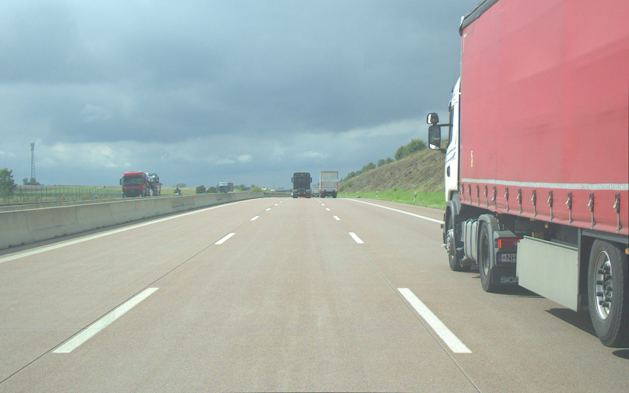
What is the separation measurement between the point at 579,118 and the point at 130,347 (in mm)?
4684

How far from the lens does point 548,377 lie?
877cm

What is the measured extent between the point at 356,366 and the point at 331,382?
2.50 ft

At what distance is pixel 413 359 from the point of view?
9703mm

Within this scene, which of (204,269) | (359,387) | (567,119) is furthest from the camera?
(204,269)

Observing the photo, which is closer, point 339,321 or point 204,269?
point 339,321

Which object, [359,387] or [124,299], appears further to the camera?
[124,299]

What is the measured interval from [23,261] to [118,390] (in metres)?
13.2

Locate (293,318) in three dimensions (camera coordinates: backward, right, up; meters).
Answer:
(-12.50, -0.22, -1.39)

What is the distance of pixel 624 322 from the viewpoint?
30.9ft

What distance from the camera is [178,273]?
18269 millimetres

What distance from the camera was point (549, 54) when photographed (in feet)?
38.4

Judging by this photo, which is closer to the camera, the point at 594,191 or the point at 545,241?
the point at 594,191

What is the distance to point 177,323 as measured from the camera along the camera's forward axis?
1196 centimetres

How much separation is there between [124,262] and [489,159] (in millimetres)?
8018

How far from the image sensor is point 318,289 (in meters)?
15.7

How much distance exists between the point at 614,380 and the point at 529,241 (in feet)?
16.5

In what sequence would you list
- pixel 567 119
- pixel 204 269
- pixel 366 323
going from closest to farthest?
pixel 567 119, pixel 366 323, pixel 204 269

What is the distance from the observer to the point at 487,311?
13154mm

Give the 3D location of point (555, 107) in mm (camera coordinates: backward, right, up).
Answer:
(-11649, 2527, 876)

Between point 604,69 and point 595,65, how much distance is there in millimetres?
276

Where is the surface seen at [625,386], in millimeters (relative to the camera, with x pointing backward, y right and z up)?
(-8448, 2354, -1449)

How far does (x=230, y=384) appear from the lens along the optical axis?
27.7 ft
